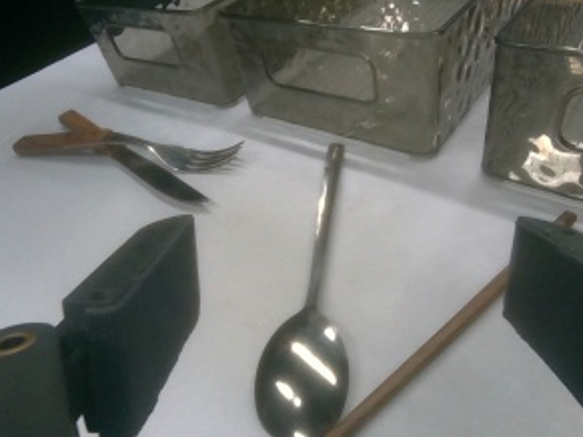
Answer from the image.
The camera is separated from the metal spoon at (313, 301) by 20.0 centimeters.
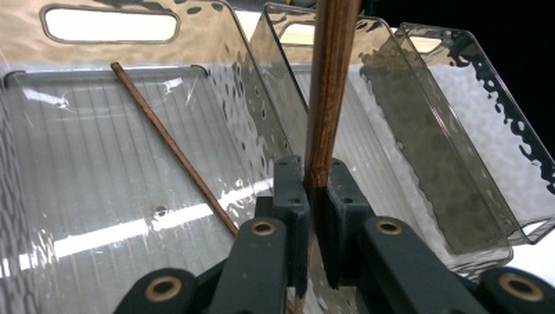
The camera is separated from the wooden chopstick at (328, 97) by 7.0 centimeters.
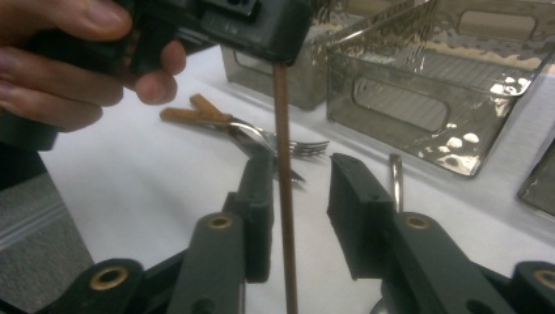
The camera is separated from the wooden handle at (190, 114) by 31.4 centimeters.
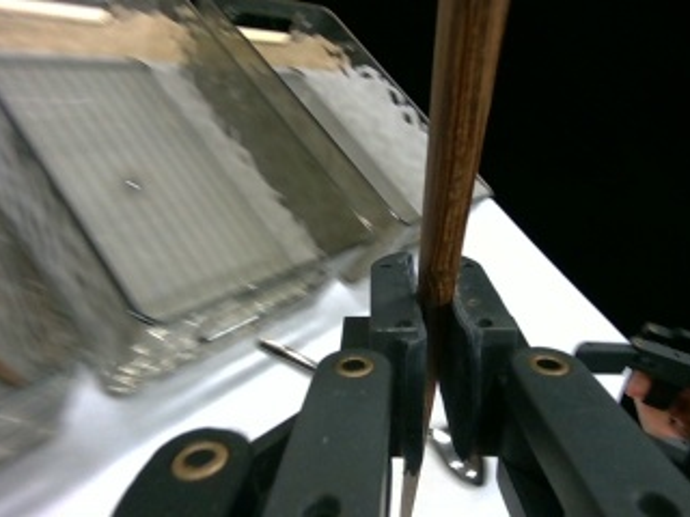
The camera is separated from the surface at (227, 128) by 37.7 centimeters.
